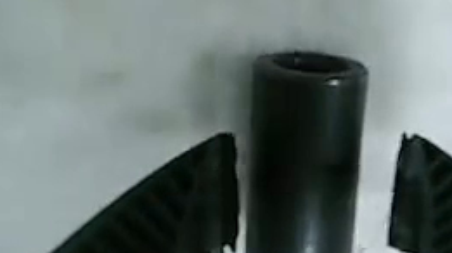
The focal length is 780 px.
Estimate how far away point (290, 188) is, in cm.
11.6
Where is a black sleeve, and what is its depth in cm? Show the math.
Location: (309, 170)
Endpoints: (246, 165), (357, 173)
Size in pixels = sqrt((357 - 246)^2 + (173 - 165)^2) = 111 px
Actual size ≈ 1.7 cm
Distance = focal length * actual size / size in pixels = 780 * 1.7 / 111 = 11.9 cm
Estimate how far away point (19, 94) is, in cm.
11.9
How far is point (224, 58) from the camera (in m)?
0.12
